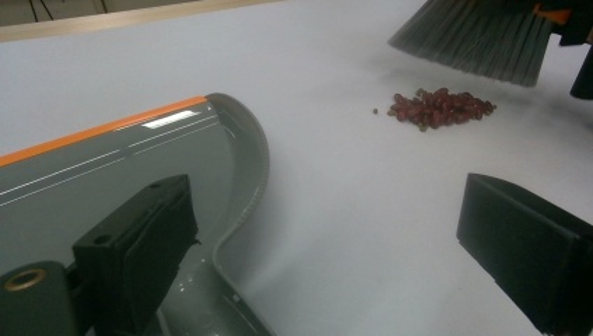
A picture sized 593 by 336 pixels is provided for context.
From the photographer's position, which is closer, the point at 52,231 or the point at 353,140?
the point at 52,231

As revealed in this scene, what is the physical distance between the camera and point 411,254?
0.568 ft

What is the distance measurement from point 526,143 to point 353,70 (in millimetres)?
170

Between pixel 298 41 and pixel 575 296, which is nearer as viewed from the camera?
pixel 575 296

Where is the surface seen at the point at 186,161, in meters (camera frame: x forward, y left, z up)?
(0.202, 0.073, 0.004)

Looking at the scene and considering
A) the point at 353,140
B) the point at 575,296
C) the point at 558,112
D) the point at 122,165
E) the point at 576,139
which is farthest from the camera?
the point at 558,112

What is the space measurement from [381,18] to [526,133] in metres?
0.260

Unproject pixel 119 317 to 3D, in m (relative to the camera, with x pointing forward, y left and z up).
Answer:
(0.060, 0.036, -0.030)

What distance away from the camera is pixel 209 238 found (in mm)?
163

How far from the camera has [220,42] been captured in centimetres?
32.8

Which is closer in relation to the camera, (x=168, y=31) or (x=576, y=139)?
(x=576, y=139)

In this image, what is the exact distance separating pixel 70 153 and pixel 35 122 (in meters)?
0.052

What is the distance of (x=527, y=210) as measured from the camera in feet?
0.234

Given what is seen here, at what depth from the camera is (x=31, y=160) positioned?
0.604 ft

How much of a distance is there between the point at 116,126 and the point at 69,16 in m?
1.284

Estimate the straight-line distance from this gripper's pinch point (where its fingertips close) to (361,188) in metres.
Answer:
0.097

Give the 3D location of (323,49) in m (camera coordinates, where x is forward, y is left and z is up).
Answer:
(0.342, -0.030, 0.133)

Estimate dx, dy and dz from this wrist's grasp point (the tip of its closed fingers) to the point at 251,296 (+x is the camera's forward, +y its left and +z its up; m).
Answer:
(0.034, 0.032, -0.055)

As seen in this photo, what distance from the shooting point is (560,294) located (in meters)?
0.063

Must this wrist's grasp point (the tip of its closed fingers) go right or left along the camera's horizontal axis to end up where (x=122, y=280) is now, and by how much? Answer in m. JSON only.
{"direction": "left", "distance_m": 0.044}

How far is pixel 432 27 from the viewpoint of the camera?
0.889 ft

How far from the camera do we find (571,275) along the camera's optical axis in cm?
6.1

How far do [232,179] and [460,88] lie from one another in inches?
10.07

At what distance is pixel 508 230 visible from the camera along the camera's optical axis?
0.076 m

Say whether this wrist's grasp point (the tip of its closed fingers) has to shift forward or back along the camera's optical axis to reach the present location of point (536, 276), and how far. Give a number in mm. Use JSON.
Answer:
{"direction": "back", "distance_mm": 46}

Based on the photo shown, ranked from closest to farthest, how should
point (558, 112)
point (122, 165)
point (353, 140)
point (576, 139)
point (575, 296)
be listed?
point (575, 296) → point (122, 165) → point (353, 140) → point (576, 139) → point (558, 112)

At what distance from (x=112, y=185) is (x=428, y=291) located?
18.9 centimetres
